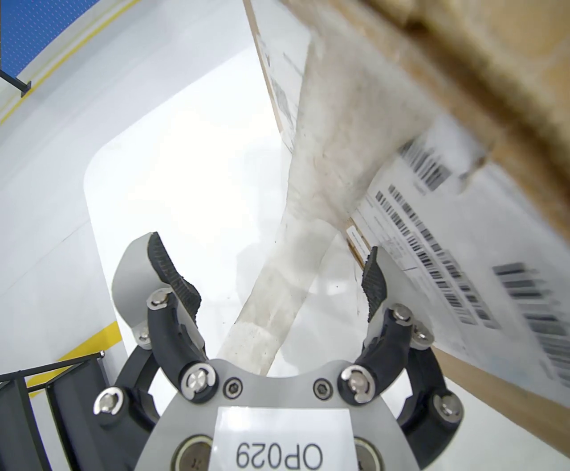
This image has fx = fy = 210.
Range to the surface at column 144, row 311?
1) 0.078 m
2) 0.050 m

1)

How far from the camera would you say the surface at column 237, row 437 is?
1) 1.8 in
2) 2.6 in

1)

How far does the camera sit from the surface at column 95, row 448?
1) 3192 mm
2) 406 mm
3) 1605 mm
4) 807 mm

4)

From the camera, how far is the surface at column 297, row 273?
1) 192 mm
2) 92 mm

1)

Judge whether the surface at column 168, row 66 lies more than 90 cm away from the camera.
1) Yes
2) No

1)

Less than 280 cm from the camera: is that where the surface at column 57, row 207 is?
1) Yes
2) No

1)

